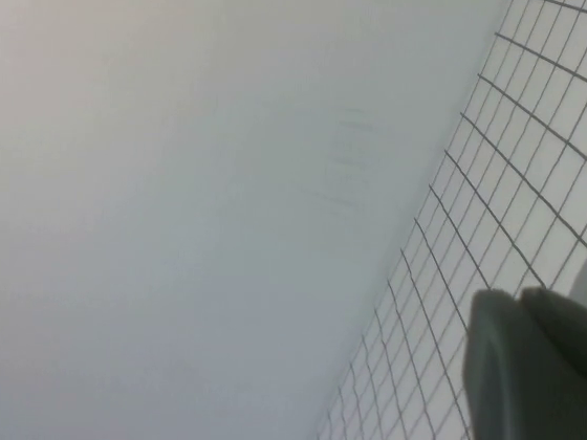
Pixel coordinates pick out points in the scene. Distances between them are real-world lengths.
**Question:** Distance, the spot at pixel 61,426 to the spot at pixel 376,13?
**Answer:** ~754 millimetres.

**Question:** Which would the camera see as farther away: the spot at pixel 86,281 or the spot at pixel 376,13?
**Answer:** The spot at pixel 86,281.

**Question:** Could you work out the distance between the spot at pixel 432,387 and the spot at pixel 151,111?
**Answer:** ~461 millimetres.

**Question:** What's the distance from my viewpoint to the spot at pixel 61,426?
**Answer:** ~974 millimetres.

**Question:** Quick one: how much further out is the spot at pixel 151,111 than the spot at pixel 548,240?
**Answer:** ~219 millimetres.

